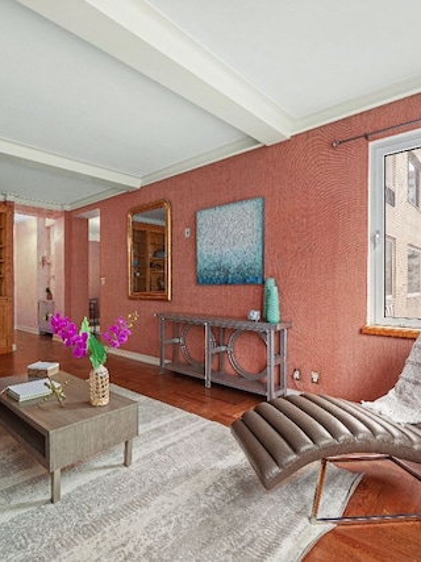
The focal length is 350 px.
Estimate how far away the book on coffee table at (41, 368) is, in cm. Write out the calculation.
Endpoints: (26, 368), (59, 368)
Actual span: about 23.9 cm
Span in pixels = 59 - 26 = 33 px
Distance from the camera = focal length * actual span / span in pixels = 350 * 23.9 / 33 = 253.5 cm
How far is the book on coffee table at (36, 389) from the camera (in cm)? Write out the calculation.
Endpoints: (7, 394), (60, 383)
Actual span: about 32.7 cm
Span in pixels = sqrt((60 - 7)^2 + (394 - 383)^2) = 54 px
Distance from the camera = focal length * actual span / span in pixels = 350 * 32.7 / 54 = 211.9 cm
